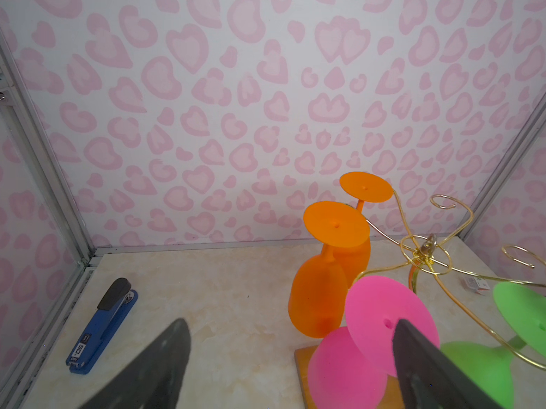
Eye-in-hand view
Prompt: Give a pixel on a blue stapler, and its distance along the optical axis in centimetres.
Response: 101,330, 43.5 cm

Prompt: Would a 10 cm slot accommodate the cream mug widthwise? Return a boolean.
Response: Not visible

